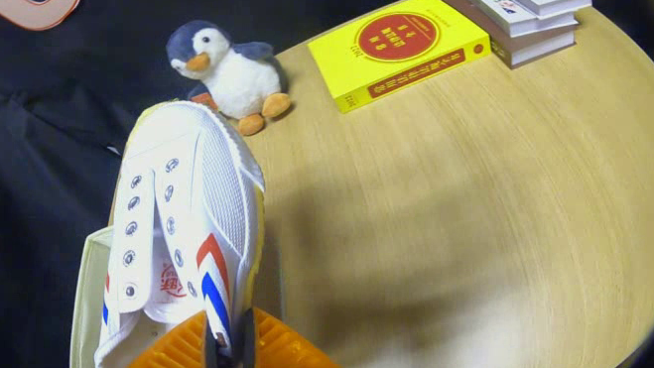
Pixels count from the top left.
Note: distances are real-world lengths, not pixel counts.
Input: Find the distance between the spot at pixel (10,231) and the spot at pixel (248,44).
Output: 924 millimetres
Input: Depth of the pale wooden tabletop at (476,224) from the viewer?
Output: 334 millimetres
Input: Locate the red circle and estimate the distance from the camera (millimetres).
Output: (398,52), 448 millimetres
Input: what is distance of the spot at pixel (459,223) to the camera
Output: 342 millimetres
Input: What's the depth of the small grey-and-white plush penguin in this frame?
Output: 464 millimetres
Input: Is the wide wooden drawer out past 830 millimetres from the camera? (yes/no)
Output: can't see any wide wooden drawer
